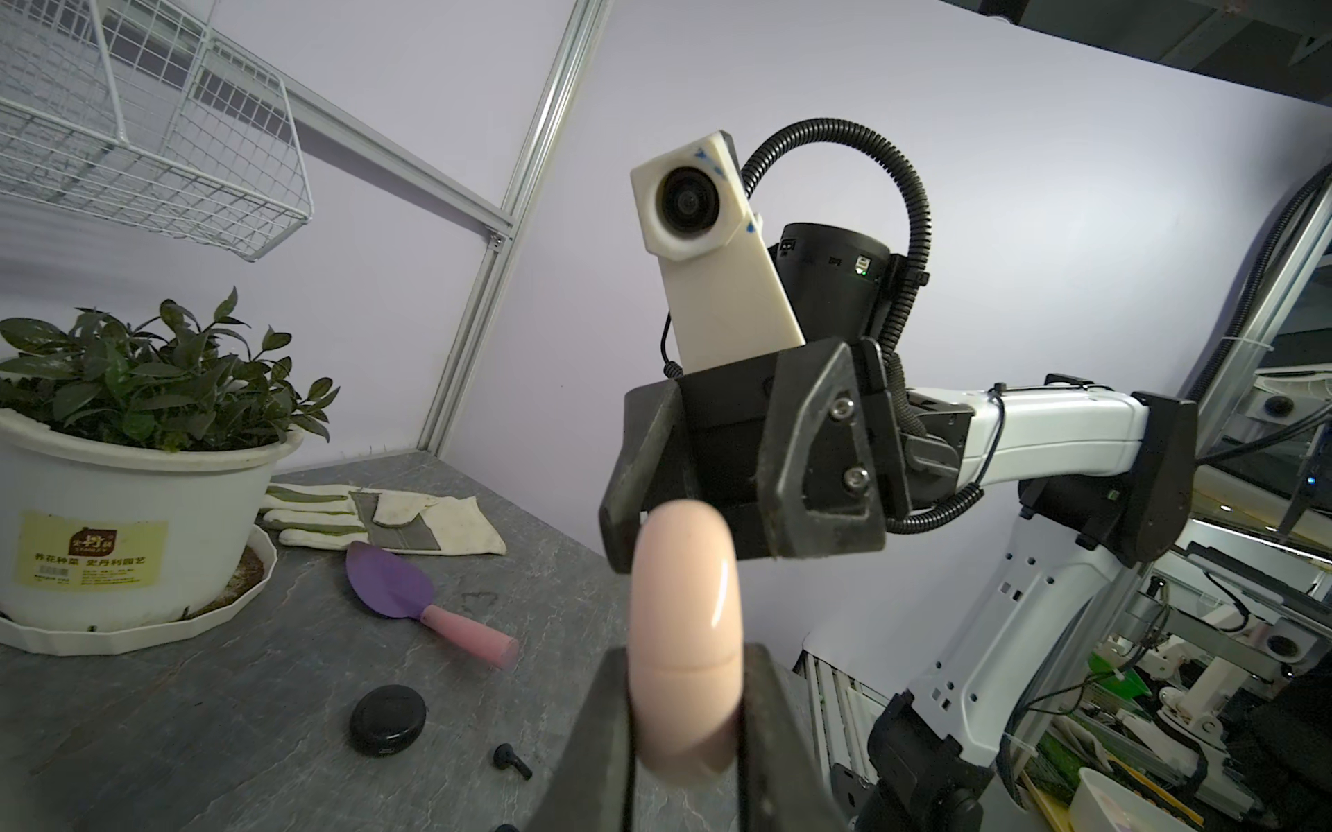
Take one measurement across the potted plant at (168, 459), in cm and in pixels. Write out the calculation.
Real span ≈ 21.7 cm
Edge pixels: (168, 299), (168, 620)
Apparent span = 620 − 299 = 321 px
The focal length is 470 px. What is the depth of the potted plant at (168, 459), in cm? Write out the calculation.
Depth = focal length × real span ÷ apparent span = 470 × 21.7 ÷ 321 = 31.8 cm
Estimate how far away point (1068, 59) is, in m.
0.649
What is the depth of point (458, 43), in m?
0.583
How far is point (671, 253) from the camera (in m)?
0.168
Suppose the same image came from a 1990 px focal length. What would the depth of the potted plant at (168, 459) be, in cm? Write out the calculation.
Depth = focal length × real span ÷ apparent span = 1990 × 21.7 ÷ 321 = 134.5 cm
